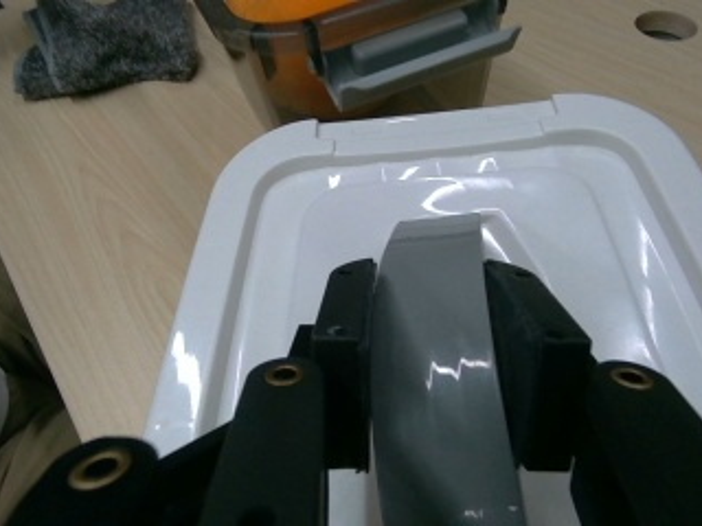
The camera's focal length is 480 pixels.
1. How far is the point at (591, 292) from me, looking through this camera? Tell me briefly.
Maybe 5.5 inches.
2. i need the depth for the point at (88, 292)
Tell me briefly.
The point at (88, 292) sits about 11.6 inches away.
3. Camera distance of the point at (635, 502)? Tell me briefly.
About 1.9 inches from the camera.
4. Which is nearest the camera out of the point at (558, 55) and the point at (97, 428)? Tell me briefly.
The point at (97, 428) is nearer the lens.
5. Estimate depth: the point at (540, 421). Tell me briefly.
Its depth is about 2.8 inches.
